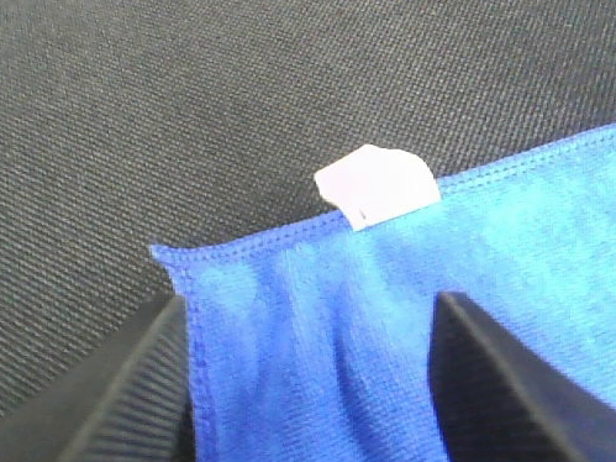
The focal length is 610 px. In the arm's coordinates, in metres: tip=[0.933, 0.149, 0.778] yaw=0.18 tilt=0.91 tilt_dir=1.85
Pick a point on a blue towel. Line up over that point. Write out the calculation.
Blue towel: at (574, 235)
Going straight down, the gripper lands at: (322, 384)
Error right in the picture ≈ 0.071 m
Error up in the picture ≈ 0.041 m
Picture right, in the arm's axes = (cos(yaw), sin(yaw)) = (cos(0.18), sin(0.18)) = (0.984, 0.179)
Picture up, in the arm's axes = (-sin(yaw), cos(yaw)) = (-0.179, 0.984)
Move = error right * picture right + error up * picture up = 0.071 * (0.984, 0.179) + 0.041 * (-0.179, 0.984) = (0.063, 0.053) m
Target = tip + move = (0.933, 0.149) + (0.063, 0.053) = (0.996, 0.202) m
Length of the move = sqrt(0.063^2 + 0.053^2) = 0.082 m
Lined up already (within 0.02 m)? 0.082 >= 0.02, so no
